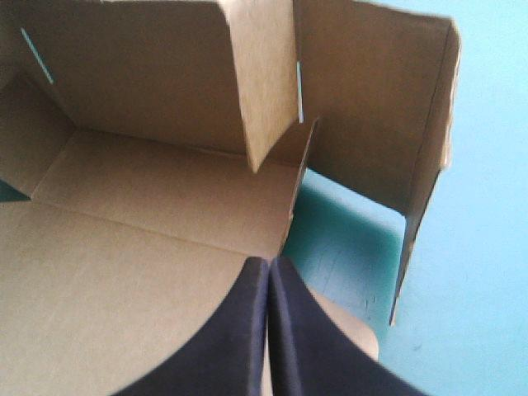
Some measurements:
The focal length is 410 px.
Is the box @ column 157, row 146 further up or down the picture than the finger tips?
Up
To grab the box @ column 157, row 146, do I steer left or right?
Left
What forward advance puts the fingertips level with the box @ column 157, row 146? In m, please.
Approximately 0.314 m
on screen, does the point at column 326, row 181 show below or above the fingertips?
Above
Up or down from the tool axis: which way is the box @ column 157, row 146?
Down
